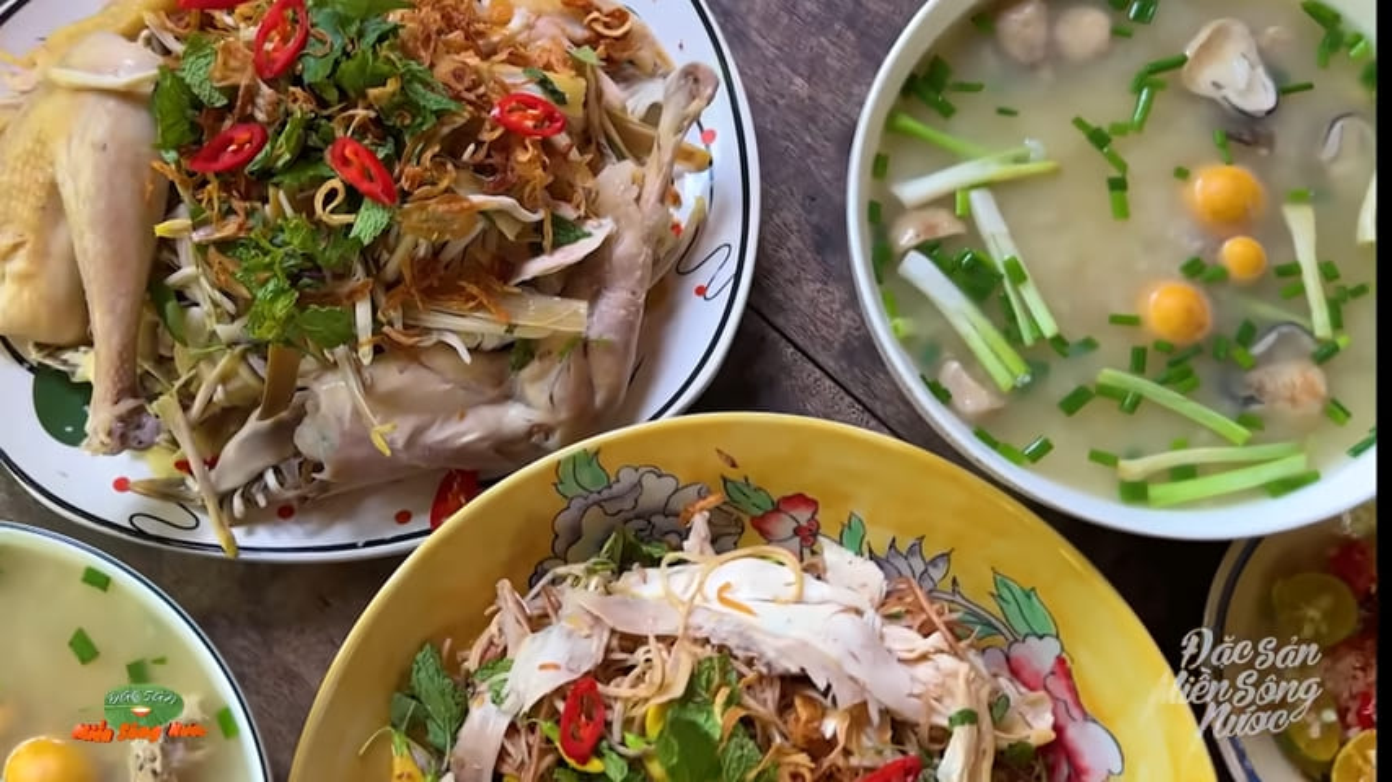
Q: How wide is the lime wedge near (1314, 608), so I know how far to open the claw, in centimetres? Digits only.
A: 2.4
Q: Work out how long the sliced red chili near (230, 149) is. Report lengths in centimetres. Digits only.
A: 2.7
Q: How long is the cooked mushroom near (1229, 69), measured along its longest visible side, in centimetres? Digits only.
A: 3.4
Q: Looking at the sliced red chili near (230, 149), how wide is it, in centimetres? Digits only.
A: 1.2
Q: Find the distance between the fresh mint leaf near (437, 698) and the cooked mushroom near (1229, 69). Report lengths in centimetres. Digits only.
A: 31.9
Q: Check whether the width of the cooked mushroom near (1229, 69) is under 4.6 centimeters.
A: Yep
